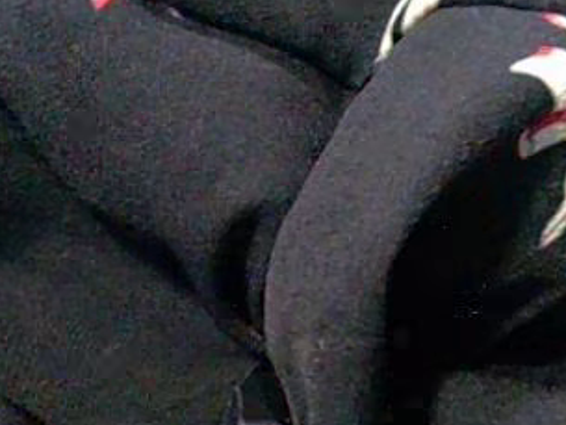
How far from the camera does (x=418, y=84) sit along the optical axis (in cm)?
8.2

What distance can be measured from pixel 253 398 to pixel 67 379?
35 millimetres

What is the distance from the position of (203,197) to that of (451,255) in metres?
0.030

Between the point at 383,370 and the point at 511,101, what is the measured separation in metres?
0.028

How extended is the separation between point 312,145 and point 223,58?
0.016 meters

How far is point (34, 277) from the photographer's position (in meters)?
0.113

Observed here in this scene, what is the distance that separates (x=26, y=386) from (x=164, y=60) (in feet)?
0.169

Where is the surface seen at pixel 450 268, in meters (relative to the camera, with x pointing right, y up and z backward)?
(0.018, -0.006, -0.083)

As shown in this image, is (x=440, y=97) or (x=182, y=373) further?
(x=182, y=373)

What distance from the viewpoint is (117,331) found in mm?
108

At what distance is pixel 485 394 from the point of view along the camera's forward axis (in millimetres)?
87

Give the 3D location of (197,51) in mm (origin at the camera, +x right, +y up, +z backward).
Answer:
(-11, 20, -96)

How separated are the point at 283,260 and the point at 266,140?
0.058ft

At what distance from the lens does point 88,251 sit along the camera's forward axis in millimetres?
110

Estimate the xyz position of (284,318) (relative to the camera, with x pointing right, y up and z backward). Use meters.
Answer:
(0.000, -0.011, -0.079)

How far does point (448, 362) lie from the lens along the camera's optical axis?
89 mm

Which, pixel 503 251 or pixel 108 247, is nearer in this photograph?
pixel 503 251

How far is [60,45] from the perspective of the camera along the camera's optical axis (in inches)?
3.83

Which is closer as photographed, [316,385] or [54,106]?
[316,385]

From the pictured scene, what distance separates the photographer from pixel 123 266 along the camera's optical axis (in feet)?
0.357

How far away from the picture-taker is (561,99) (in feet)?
0.251
